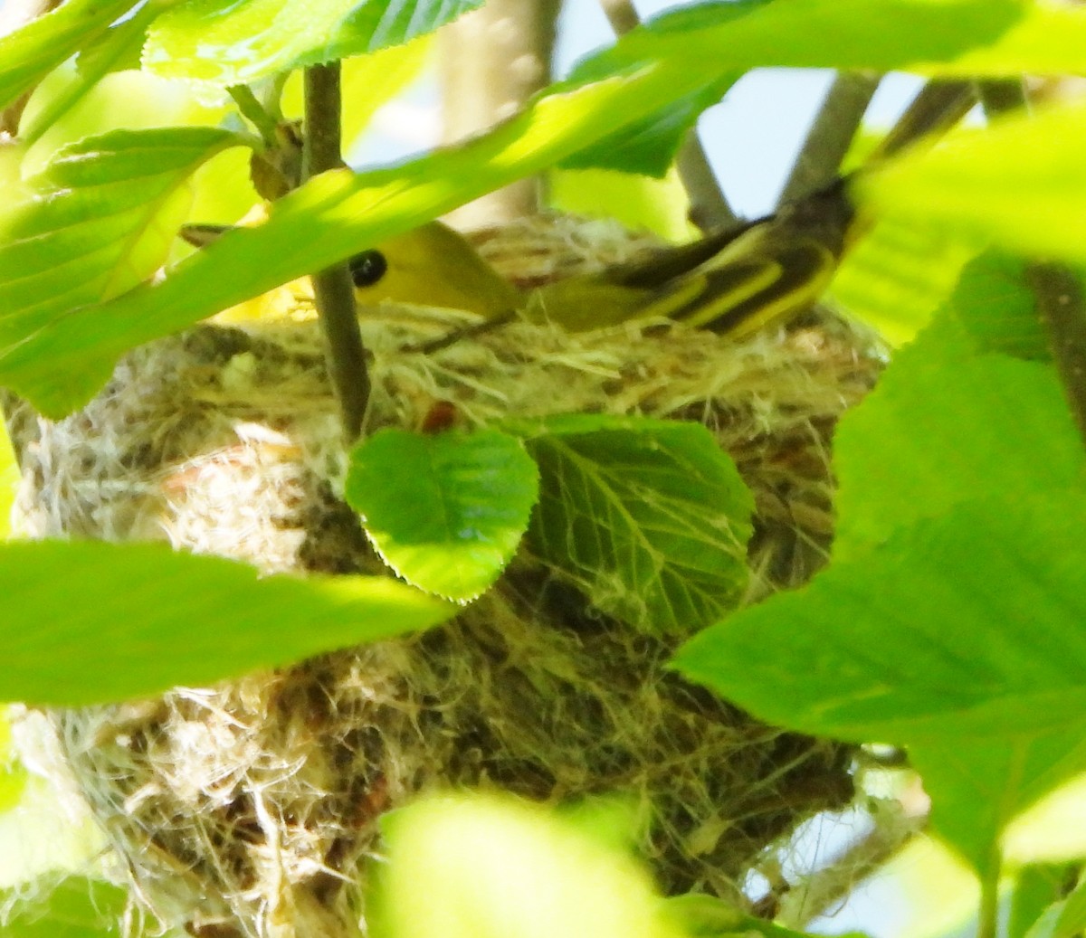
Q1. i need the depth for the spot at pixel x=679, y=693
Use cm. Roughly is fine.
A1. 30 cm

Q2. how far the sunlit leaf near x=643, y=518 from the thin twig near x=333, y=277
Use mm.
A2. 58 mm

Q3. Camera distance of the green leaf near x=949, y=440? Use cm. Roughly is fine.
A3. 22 cm

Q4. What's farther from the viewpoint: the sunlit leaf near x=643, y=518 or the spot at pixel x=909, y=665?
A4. the sunlit leaf near x=643, y=518

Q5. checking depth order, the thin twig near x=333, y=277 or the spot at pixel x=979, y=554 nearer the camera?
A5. the spot at pixel x=979, y=554

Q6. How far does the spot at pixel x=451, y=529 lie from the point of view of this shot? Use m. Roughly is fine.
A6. 0.24 m

